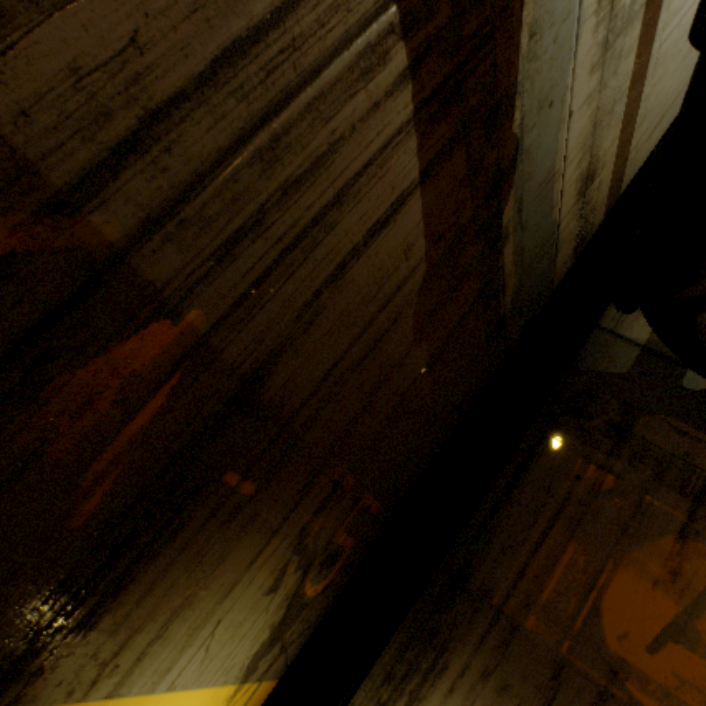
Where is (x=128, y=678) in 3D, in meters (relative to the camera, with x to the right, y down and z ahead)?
(-0.99, 1.46, 2.45)

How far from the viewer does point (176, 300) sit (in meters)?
1.72

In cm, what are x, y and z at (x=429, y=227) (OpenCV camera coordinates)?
(40, -63, 266)

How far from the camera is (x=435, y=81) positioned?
2.18 metres

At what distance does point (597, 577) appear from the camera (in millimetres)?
3857

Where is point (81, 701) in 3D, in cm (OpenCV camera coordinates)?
(-110, 144, 227)

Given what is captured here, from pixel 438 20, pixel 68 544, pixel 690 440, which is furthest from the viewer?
pixel 690 440

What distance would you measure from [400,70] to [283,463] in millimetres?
1787

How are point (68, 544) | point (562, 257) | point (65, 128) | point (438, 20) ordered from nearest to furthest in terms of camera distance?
point (65, 128)
point (68, 544)
point (438, 20)
point (562, 257)

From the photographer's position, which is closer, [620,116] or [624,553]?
[624,553]

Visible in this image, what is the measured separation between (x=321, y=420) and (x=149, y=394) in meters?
1.06

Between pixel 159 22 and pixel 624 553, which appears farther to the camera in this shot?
pixel 624 553

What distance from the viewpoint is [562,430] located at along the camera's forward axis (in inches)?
177

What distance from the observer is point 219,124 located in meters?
1.56

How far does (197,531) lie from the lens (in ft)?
7.69

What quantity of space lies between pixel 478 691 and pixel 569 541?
1319 mm

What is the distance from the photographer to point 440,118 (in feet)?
7.61

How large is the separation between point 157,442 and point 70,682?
1.08 metres

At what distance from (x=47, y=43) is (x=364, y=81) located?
101 centimetres

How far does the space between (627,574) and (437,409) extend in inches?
77.4

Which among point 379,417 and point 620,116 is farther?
point 620,116

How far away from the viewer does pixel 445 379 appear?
12.5 feet

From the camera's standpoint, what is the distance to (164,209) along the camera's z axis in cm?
155
